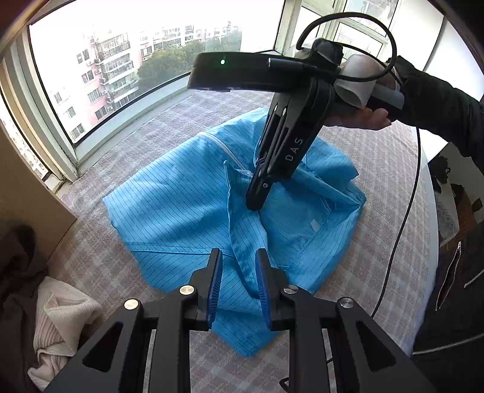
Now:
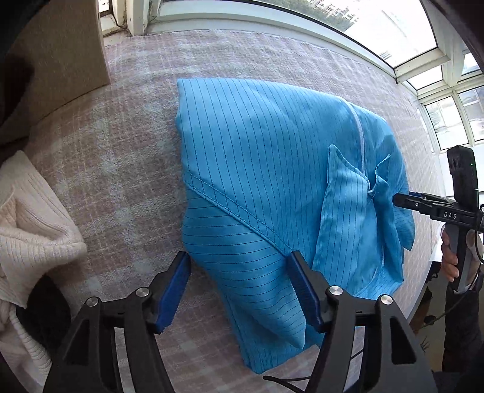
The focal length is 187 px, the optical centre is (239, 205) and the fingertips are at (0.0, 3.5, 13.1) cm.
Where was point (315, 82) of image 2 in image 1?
[191, 131]
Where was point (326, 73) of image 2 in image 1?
[199, 115]
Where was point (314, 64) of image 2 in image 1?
[187, 117]
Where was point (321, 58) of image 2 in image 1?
[192, 106]
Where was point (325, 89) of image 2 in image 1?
[200, 129]
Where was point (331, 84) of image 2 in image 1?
[206, 120]
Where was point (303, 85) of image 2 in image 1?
[180, 142]
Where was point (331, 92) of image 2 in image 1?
[205, 128]
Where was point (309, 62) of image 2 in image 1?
[182, 119]
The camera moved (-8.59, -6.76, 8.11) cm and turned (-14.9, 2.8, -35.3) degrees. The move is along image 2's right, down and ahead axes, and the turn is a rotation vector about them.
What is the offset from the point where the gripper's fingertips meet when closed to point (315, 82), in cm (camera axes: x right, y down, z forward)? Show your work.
Match in image 1: (191, 131)
Lens distortion: too large to triangulate
Depth ≈ 14.5 cm
Right of the camera ≈ 7.6 cm
Down from the camera ≈ -12.3 cm
Offset = (right, down, depth) − fingertips = (7.6, -12.3, 14.5) − (0.0, 3.5, 13.1) = (7.6, -15.8, 1.4) cm
Would the fingertips close on that exact spot? no
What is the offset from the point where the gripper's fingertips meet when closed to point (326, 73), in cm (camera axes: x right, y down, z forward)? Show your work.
Match in image 1: (199, 115)
Lens distortion: too large to triangulate
Depth ≈ 15.2 cm
Right of the camera ≈ 9.6 cm
Down from the camera ≈ -14.7 cm
Offset = (right, down, depth) − fingertips = (9.6, -14.7, 15.2) − (0.0, 3.5, 13.1) = (9.6, -18.2, 2.1) cm
Would the fingertips close on that exact spot? no
